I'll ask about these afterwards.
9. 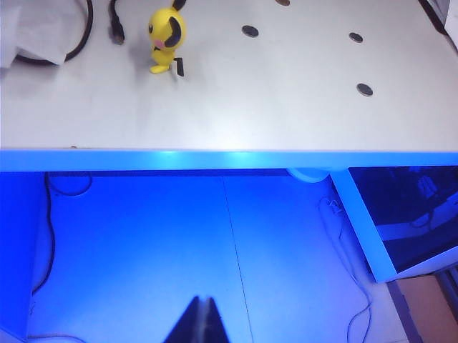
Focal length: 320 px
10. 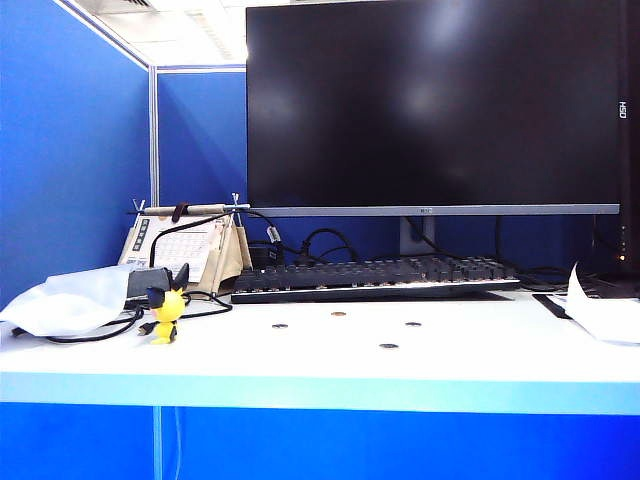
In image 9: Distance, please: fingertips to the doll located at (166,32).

about 219 millimeters

